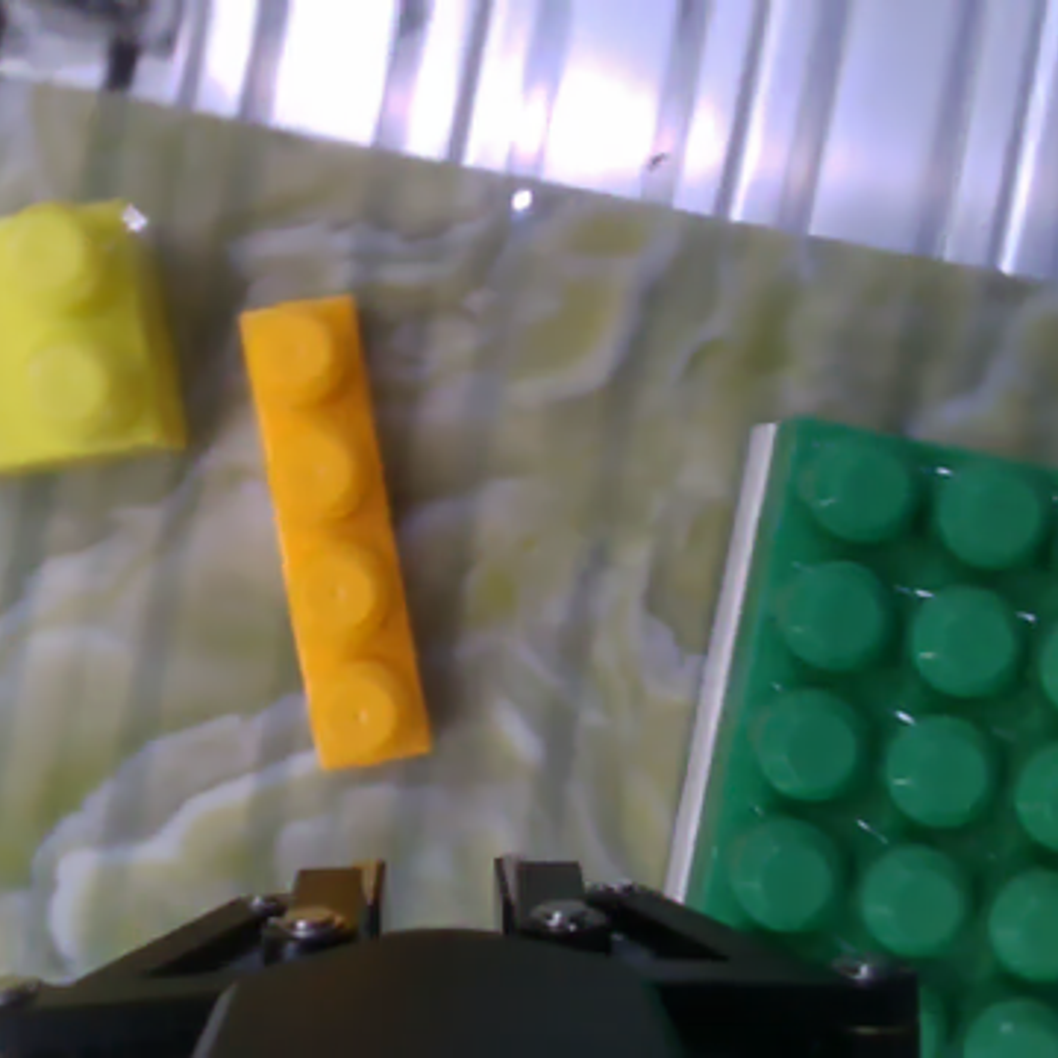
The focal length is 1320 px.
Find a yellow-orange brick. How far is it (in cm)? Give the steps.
Position in the image: (371, 724)
Opposite edges: (294, 302), (376, 762)
Span in the image = √((376 − 294)² + (762 − 302)²) = 467 px
Physical span ≈ 12.3 cm
Depth = focal length × physical span / span in the image = 1320 × 12.3 / 467 = 34.8 cm
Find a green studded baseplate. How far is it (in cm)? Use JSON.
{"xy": [1050, 780], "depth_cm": 32.0}
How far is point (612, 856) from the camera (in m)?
0.381
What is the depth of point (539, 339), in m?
0.383
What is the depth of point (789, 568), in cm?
33.0
